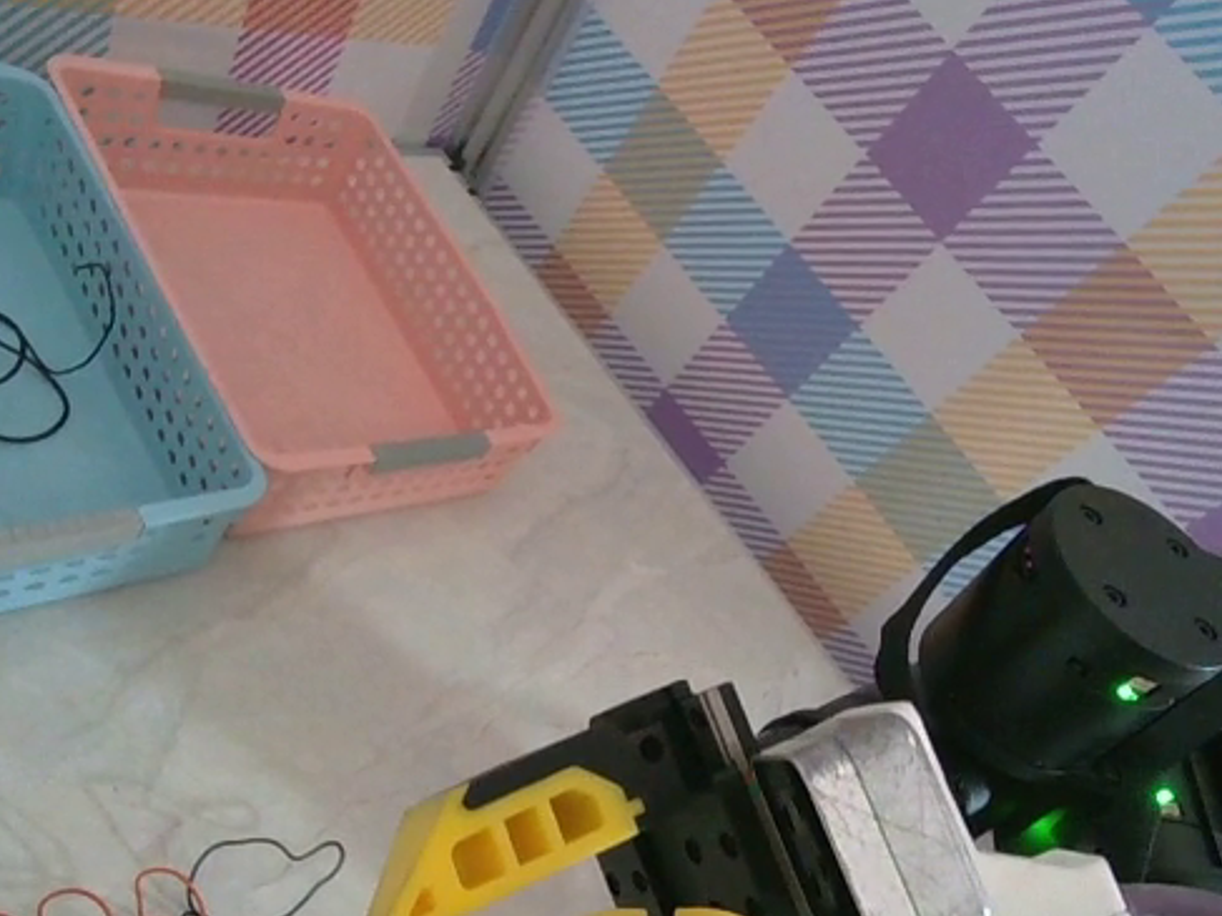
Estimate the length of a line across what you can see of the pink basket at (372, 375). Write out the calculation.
Real size ≈ 29.3 cm
Edge pixels: (236, 82), (408, 503)
Apparent size = sqrt((408 - 236)^2 + (503 - 82)^2) = 455 px
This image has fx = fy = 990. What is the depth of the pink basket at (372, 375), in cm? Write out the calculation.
Distance from the camera = focal length * real size / apparent size = 990 * 29.3 / 455 = 63.8 cm
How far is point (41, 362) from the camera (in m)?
0.529
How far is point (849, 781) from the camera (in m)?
0.172
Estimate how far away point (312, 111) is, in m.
0.659
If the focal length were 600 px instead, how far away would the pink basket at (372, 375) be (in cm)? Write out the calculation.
Distance from the camera = focal length * real size / apparent size = 600 * 29.3 / 455 = 38.6 cm
